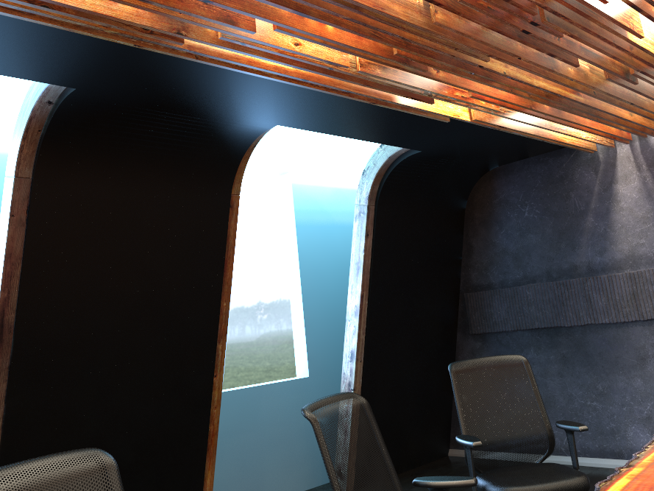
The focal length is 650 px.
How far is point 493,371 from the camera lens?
4413 mm

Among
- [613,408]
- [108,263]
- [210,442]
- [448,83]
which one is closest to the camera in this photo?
[448,83]

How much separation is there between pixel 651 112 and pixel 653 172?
1.13 meters

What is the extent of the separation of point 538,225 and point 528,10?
413cm

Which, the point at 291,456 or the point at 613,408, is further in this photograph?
the point at 291,456

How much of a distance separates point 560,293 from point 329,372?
102 inches

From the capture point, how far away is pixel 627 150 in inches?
242

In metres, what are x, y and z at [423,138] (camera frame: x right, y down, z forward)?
(0.84, -0.94, 5.57)

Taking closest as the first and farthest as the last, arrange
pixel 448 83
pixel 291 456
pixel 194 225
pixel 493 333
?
pixel 448 83 → pixel 194 225 → pixel 291 456 → pixel 493 333

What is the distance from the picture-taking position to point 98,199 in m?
4.46

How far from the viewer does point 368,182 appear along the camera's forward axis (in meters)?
6.37

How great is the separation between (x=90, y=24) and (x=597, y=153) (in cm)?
521

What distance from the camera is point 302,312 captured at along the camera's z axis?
718cm

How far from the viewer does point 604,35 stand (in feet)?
11.3

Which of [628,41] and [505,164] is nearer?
[628,41]

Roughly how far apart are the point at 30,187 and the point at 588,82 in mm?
3753

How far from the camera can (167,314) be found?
16.2 ft

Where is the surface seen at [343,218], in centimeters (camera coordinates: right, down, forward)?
(20, -33, 783)

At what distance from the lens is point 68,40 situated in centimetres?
312

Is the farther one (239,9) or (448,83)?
(448,83)

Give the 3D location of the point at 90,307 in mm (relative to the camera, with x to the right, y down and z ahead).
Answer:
(-1610, 410, 4533)

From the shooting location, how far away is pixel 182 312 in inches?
198

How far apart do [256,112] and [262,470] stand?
365cm
